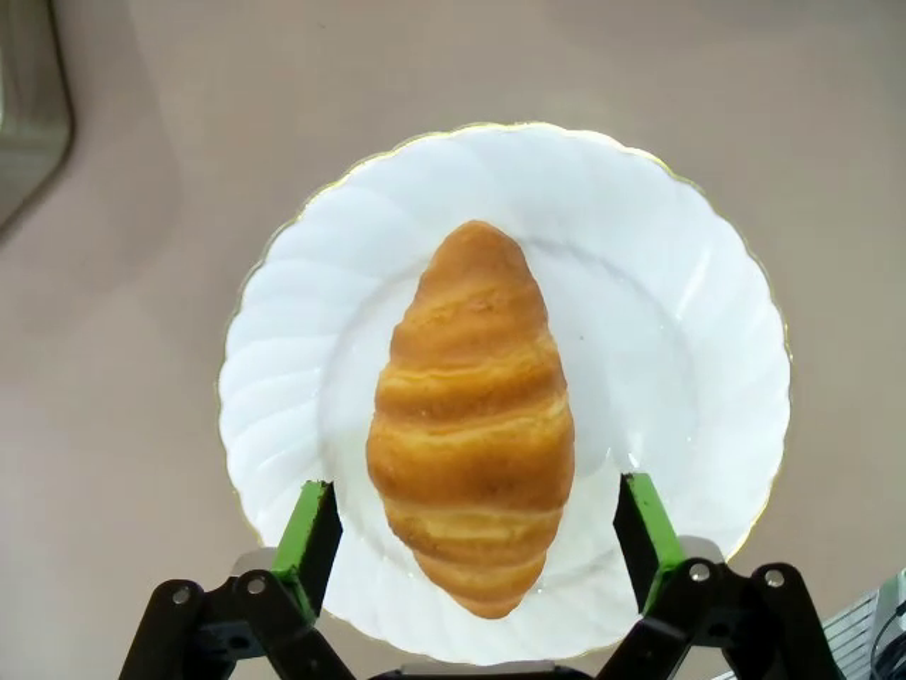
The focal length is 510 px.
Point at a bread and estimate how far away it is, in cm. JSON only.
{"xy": [472, 410], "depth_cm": 14.5}
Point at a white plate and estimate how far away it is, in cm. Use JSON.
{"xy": [681, 269], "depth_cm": 16.2}
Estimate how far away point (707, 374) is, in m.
0.17
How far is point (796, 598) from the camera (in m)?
0.08
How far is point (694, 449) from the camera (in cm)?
18.1
